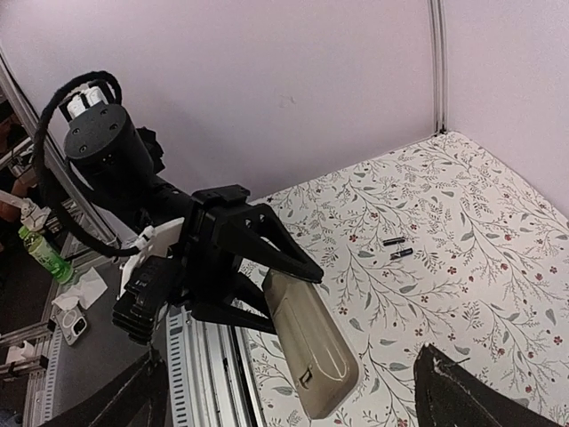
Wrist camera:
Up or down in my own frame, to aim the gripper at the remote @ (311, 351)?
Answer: down
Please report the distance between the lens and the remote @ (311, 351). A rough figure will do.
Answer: 6in
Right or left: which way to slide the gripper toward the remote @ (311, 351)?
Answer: right
